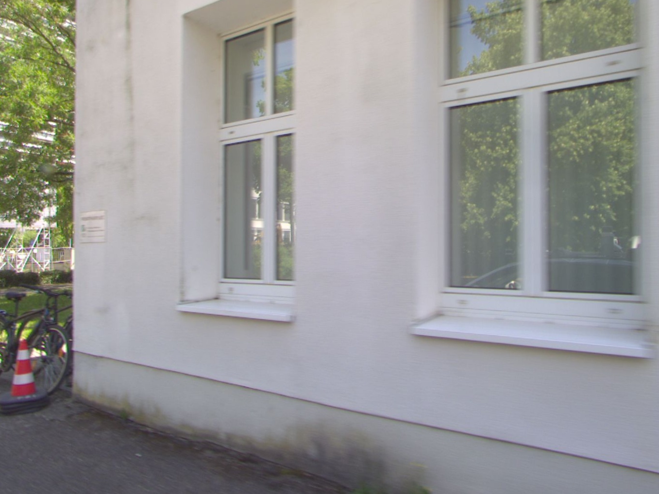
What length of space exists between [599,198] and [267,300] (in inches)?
97.7

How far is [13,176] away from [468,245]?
73.7 feet

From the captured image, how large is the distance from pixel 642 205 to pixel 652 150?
29 centimetres

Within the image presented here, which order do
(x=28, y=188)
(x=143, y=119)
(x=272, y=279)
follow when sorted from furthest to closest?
1. (x=28, y=188)
2. (x=143, y=119)
3. (x=272, y=279)

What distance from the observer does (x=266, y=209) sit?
4.56 m

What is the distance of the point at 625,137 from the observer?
2918mm

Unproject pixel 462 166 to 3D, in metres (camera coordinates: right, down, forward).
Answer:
(0.98, -0.57, 3.48)

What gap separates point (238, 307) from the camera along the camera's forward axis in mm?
3908

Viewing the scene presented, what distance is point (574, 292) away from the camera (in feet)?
9.96

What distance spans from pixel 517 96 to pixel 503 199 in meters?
0.74

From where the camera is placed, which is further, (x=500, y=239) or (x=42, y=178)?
(x=42, y=178)

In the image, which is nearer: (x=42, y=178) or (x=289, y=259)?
(x=289, y=259)

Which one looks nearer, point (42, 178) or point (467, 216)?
point (467, 216)

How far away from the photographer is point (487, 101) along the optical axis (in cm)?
290

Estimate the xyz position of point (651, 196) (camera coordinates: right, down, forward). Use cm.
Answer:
(167, -25, 243)

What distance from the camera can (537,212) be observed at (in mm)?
2731

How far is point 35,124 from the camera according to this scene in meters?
14.7

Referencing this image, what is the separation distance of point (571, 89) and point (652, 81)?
0.45m

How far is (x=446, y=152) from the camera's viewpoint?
307cm

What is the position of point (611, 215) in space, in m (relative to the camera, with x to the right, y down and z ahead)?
(1.71, -0.18, 2.85)

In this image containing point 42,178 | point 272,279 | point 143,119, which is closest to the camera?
point 272,279

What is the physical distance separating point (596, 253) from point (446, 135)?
3.88 feet

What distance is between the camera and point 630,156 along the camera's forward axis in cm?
290
